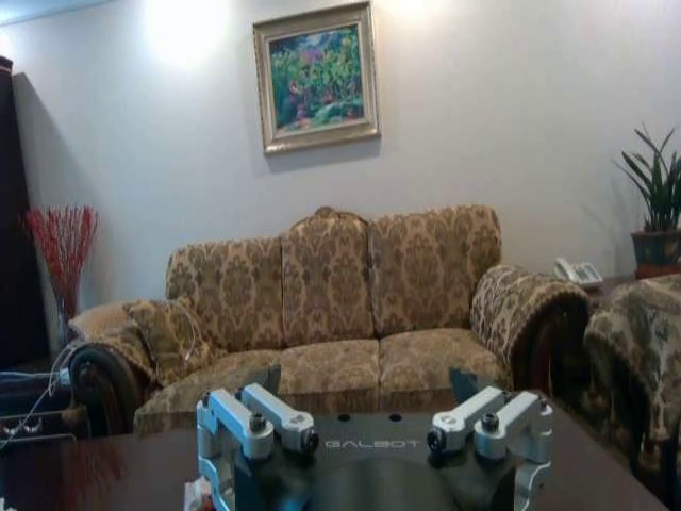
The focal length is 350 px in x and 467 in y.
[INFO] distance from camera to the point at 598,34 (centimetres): 211.5
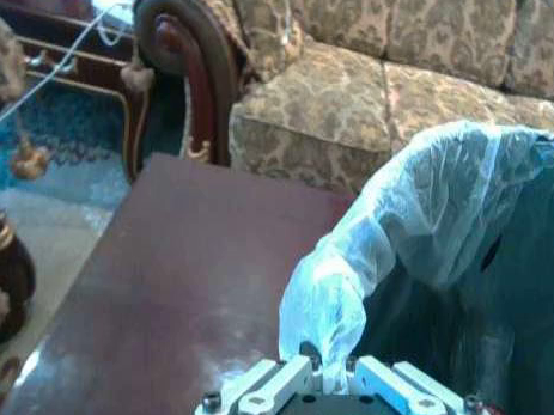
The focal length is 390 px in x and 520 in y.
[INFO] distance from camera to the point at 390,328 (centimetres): 25.6
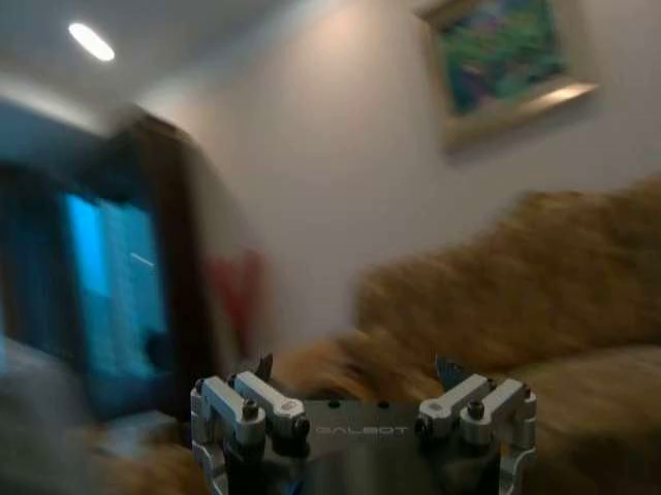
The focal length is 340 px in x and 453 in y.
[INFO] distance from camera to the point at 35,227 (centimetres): 279.7
